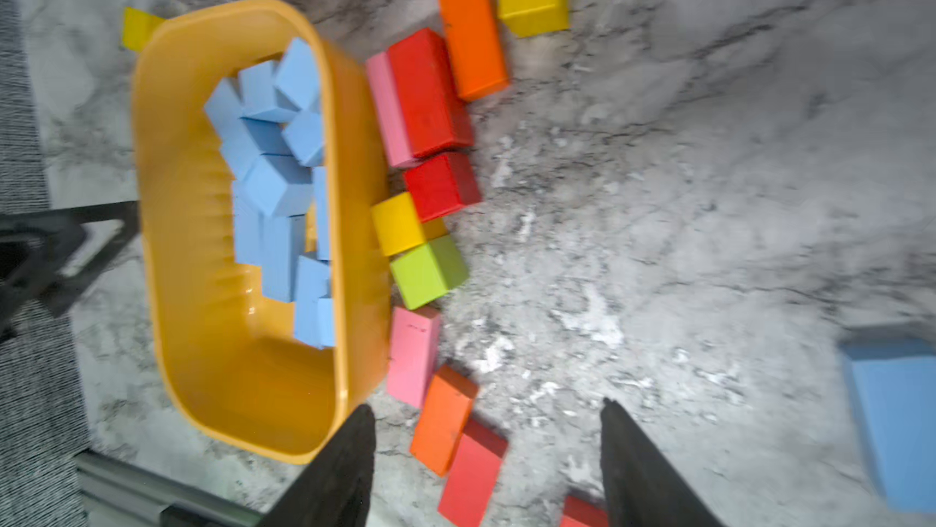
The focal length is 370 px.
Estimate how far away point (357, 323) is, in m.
0.210
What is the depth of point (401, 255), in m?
0.242
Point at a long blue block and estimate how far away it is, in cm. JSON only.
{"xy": [282, 230], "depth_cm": 27.3}
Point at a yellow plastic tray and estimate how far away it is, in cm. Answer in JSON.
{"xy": [271, 394], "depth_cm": 28.1}
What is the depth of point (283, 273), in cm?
28.0
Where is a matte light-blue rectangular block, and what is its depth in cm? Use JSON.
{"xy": [296, 80], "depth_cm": 21.6}
